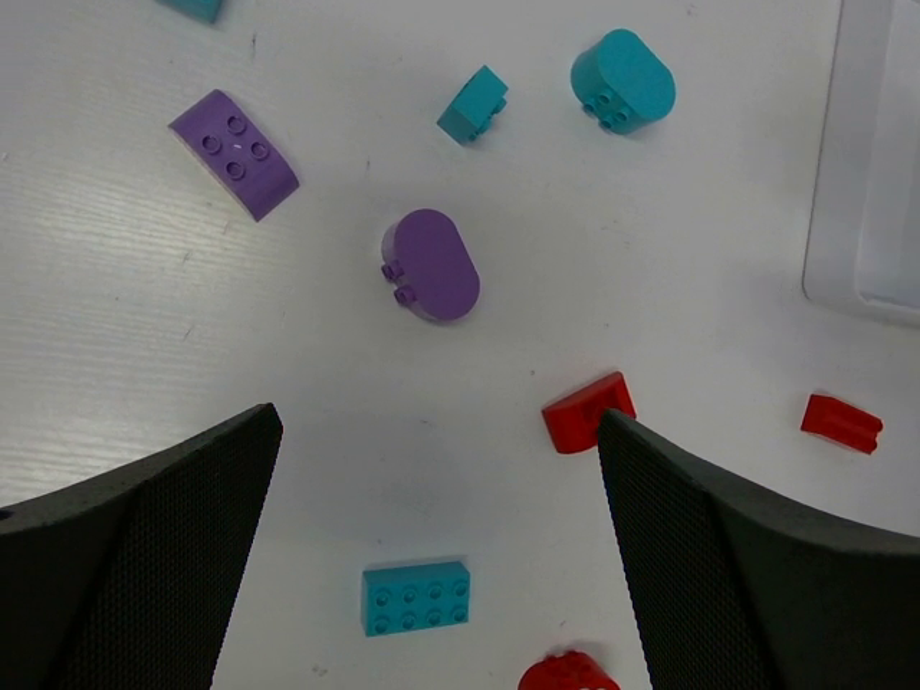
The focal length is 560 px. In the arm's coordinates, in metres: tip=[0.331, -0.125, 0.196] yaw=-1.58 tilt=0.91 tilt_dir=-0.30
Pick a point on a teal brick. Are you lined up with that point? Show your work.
Teal brick: pixel (416, 597)
Going straight down, the gripper lands at: (337, 371)
Gap right in the image ≈ 0.043 m
Gap up in the image ≈ -0.131 m
Image right, in the arm's axes = (cos(yaw), sin(yaw)) = (cos(-1.58), sin(-1.58)) = (-0.009, -1.000)
Image up, in the arm's axes = (-sin(yaw), cos(yaw)) = (1.000, -0.009)
Move = gap right × image right + gap up × image up = 0.043 × (-0.009, -1.000) + (-0.131) × (1.000, -0.009) = (-0.131, -0.042) m
Goal = tip + move = (0.331, -0.125) + (-0.131, -0.042) = (0.200, -0.167) m
Distance to move = √((-0.131)² + (-0.042)²) = 0.138 m
Lined up (within 0.02 m)? 0.138 ≥ 0.02, so no
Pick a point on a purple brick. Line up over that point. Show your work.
Purple brick: pixel (235, 134)
Going straight down, the gripper lands at: (337, 371)
Gap right in the image ≈ -0.055 m
Gap up in the image ≈ 0.119 m
Image right, in the arm's axes = (cos(yaw), sin(yaw)) = (cos(-1.58), sin(-1.58)) = (-0.009, -1.000)
Image up, in the arm's axes = (-sin(yaw), cos(yaw)) = (1.000, -0.009)
Move = gap right × image right + gap up × image up = -0.055 × (-0.009, -1.000) + 0.119 × (1.000, -0.009) = (0.119, 0.054) m
Goal = tip + move = (0.331, -0.125) + (0.119, 0.054) = (0.450, -0.071) m
Distance to move = √(0.119² + 0.054²) = 0.131 m
Already lined up (within 0.02 m)? 0.131 ≥ 0.02, so no
